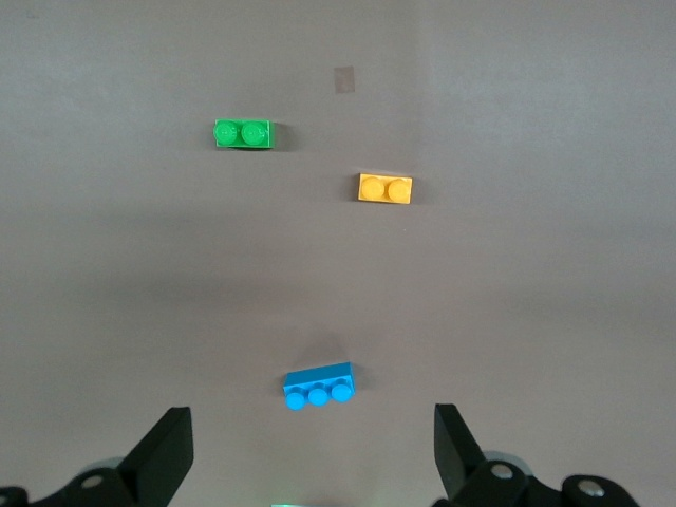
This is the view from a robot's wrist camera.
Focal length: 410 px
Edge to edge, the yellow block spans 32 millimetres.
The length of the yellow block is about 63 millimetres.
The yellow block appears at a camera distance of 493 millimetres.
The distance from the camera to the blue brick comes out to 549 millimetres.
